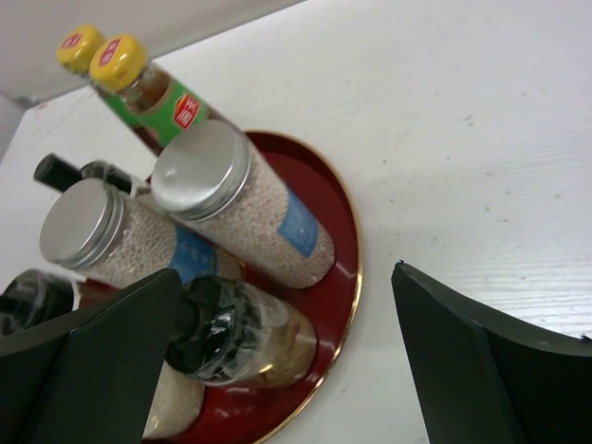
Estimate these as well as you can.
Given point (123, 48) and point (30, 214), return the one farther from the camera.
point (30, 214)
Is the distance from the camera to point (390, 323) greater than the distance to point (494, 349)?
Yes
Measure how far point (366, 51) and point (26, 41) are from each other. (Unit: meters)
0.594
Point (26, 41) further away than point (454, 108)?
Yes
